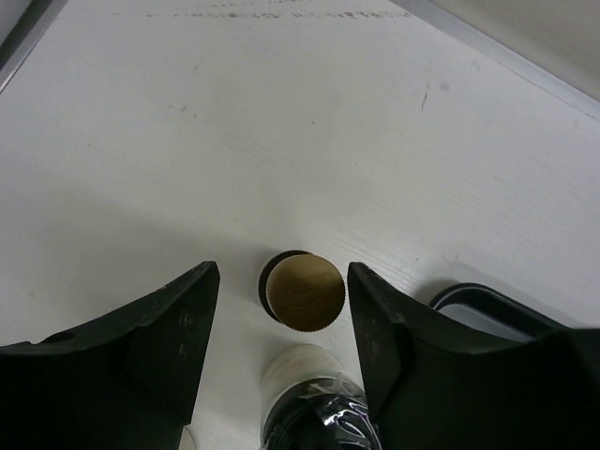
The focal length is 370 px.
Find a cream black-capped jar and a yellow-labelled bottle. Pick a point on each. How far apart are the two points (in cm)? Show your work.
Cream black-capped jar: at (314, 403), depth ~ 16.9 cm
Yellow-labelled bottle: at (303, 291), depth ~ 13.2 cm
Gap in the image plane ~ 5.9 cm
Depth gap = 16.9 - 13.2 = 3.7 cm
Straight-line distance = sqrt(gap in the image plane**2 + depth gap**2) = sqrt(5.9**2 + 3.7**2) = 7.0 cm
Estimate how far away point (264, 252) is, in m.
0.28
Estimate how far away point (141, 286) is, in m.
0.27
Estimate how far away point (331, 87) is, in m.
0.30
